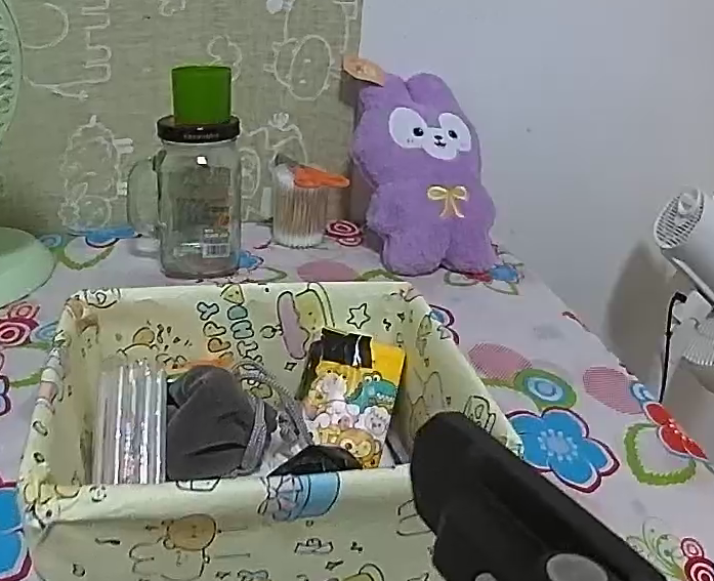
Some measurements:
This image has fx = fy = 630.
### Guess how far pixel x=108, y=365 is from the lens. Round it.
Its depth is about 0.33 metres.

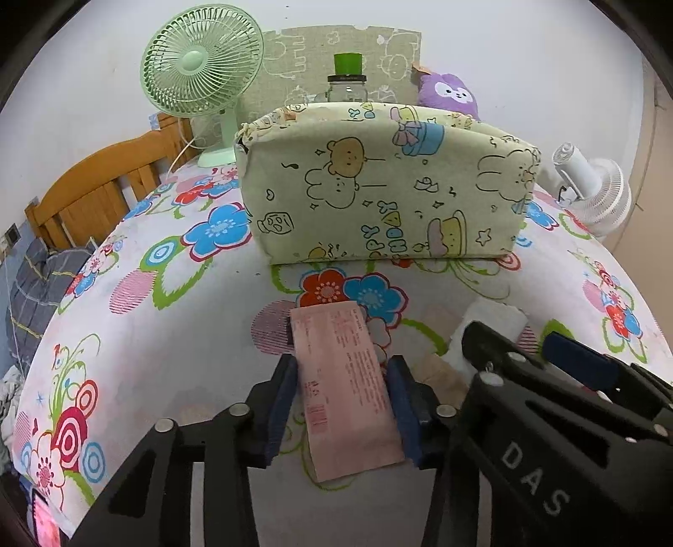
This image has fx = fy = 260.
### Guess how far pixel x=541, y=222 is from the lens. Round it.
Its depth is about 0.23 metres.

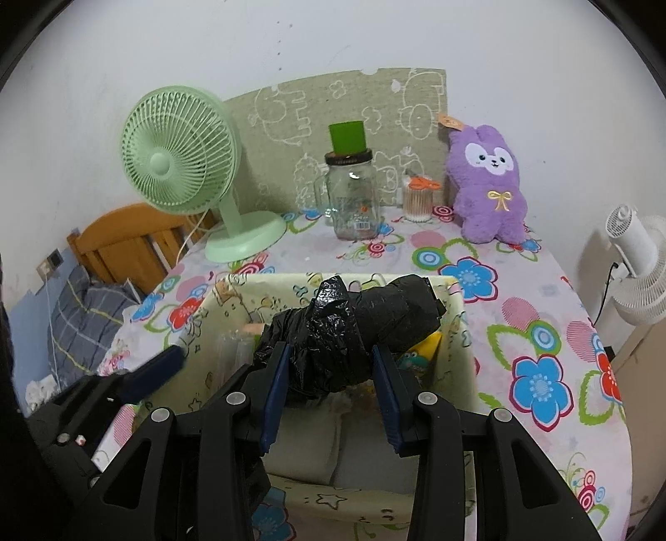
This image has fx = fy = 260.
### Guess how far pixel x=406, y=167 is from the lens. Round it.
Its depth is about 0.45 metres.

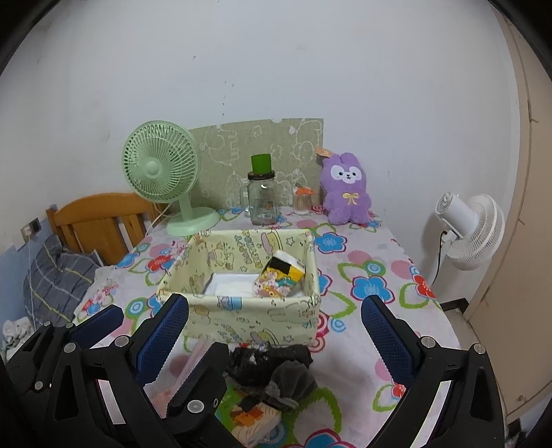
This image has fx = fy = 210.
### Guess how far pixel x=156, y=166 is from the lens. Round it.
Its depth is about 0.41 metres.

